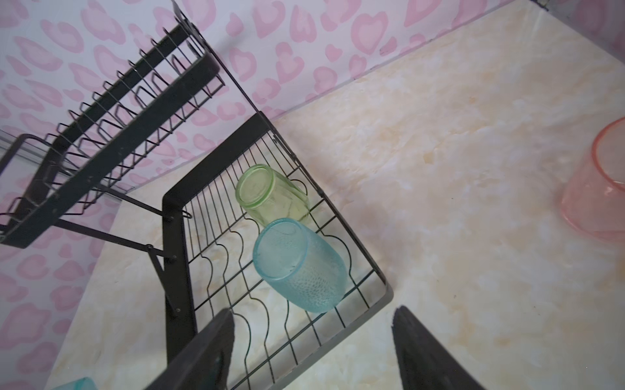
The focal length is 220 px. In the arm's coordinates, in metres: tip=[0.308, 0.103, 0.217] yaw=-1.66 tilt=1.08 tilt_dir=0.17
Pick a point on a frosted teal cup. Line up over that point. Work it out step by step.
Frosted teal cup: pixel (300, 267)
Going straight down, the gripper lands at: (390, 334)
Gap right in the image: about -0.046 m
Gap up in the image: about 0.045 m
Image right, in the arm's axes = (cos(yaw), sin(yaw)) = (cos(-1.66), sin(-1.66)) = (-0.089, -0.996)
Image up, in the arm's axes = (-sin(yaw), cos(yaw)) = (0.996, -0.089)
Move = gap right * image right + gap up * image up = -0.046 * (-0.089, -0.996) + 0.045 * (0.996, -0.089) = (0.049, 0.042) m
New position = tip + move = (0.308, 0.103) + (0.049, 0.042) = (0.357, 0.145) m
Distance to move = sqrt(0.049^2 + 0.042^2) = 0.065 m
Lined up already (within 0.02 m)? 0.065 >= 0.02, so no
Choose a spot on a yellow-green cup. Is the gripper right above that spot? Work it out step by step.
Yellow-green cup: pixel (270, 196)
Going straight down, the gripper lands at: (390, 334)
Gap right in the image: about -0.106 m
Gap up in the image: about 0.142 m
Image right, in the arm's axes = (cos(yaw), sin(yaw)) = (cos(-1.66), sin(-1.66)) = (-0.089, -0.996)
Image up, in the arm's axes = (-sin(yaw), cos(yaw)) = (0.996, -0.089)
Move = gap right * image right + gap up * image up = -0.106 * (-0.089, -0.996) + 0.142 * (0.996, -0.089) = (0.151, 0.093) m
New position = tip + move = (0.308, 0.103) + (0.151, 0.093) = (0.459, 0.196) m
Distance to move = sqrt(0.151^2 + 0.093^2) = 0.177 m
Lined up (within 0.02 m)? 0.177 >= 0.02, so no
